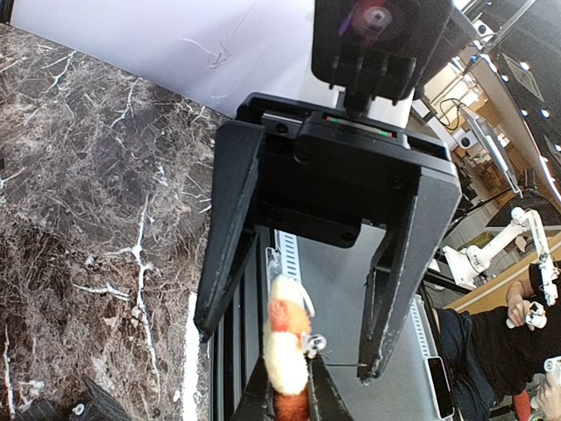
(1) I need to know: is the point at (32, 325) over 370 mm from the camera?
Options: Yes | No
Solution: No
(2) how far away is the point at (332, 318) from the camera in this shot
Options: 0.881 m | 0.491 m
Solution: 0.491 m
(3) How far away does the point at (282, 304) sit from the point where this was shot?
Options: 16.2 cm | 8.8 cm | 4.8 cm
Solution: 8.8 cm
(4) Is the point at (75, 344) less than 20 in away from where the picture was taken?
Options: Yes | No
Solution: Yes
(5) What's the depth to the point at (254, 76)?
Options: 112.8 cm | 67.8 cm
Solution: 67.8 cm
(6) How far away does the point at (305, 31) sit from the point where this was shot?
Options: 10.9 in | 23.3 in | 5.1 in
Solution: 23.3 in
